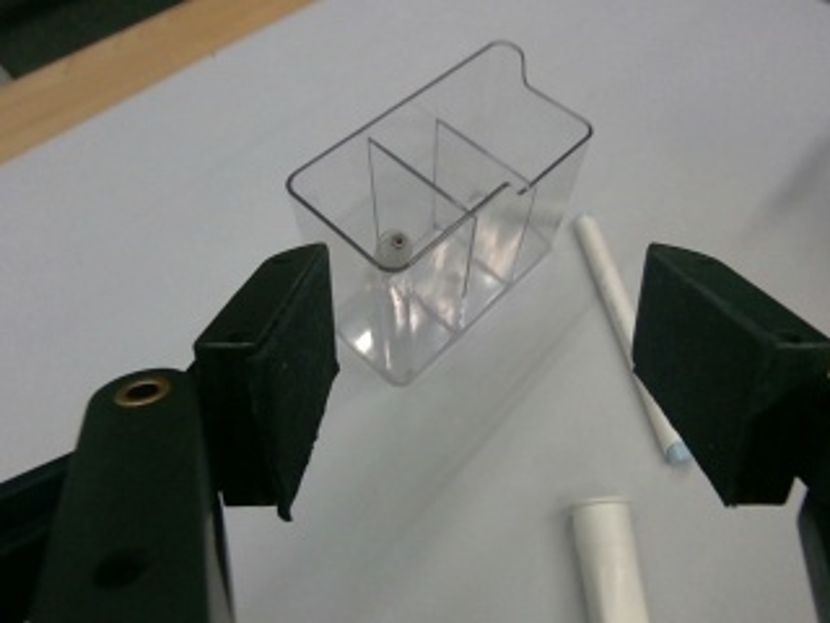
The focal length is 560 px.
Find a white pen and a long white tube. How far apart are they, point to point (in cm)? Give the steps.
White pen: at (605, 271), depth: about 30.6 cm
Long white tube: at (605, 538), depth: about 22.4 cm
Gap across the image: about 11.5 cm
Depth gap = 30.6 - 22.4 = 8.2 cm
Total distance = sqrt(gap across the image^2 + depth gap^2) = sqrt(11.5^2 + 8.2^2) = 14.1 cm
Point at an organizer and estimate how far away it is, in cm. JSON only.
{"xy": [411, 219], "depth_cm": 25.7}
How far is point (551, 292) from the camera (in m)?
0.31
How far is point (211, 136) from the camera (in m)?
0.37
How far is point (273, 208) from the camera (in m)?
0.34
